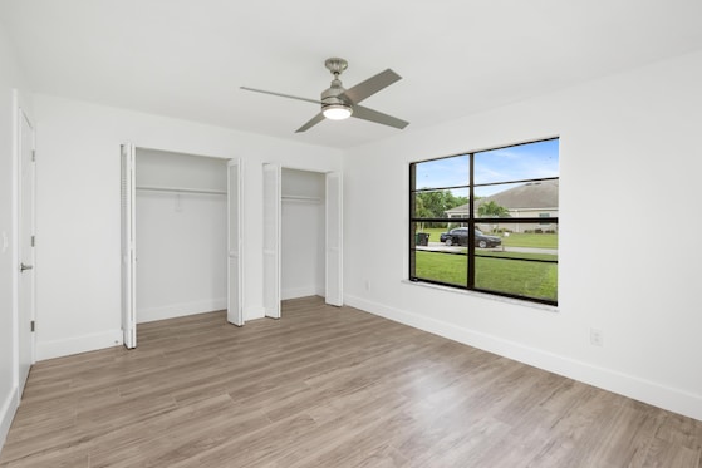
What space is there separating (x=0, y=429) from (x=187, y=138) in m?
3.20

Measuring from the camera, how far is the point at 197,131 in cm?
444

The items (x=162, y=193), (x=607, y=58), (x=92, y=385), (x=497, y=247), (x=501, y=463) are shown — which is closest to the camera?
(x=501, y=463)

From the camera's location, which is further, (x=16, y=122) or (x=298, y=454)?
(x=16, y=122)

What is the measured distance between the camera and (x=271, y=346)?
12.7 feet

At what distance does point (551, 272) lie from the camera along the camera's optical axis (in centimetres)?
340

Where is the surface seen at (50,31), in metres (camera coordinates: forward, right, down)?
(2.40, -1.95, -1.32)

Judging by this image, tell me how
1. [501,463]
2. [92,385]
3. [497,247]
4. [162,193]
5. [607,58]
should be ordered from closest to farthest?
[501,463]
[607,58]
[92,385]
[497,247]
[162,193]

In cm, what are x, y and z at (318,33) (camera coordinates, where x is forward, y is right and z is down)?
(227, -20, -130)

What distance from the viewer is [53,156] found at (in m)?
3.63

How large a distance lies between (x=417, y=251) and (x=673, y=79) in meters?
3.07

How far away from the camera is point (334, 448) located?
2107 mm

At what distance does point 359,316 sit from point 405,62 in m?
3.48

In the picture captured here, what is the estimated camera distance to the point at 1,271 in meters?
2.25

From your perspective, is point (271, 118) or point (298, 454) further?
point (271, 118)

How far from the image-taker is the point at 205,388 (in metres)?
2.92

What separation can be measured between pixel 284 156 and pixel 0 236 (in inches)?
133

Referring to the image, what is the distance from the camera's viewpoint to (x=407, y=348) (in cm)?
377

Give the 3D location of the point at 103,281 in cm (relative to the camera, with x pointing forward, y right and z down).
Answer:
(390, -264, 51)

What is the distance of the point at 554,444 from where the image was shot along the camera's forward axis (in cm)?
207

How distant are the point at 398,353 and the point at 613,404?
72.7 inches

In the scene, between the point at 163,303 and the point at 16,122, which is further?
the point at 163,303

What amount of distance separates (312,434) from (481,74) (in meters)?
2.97
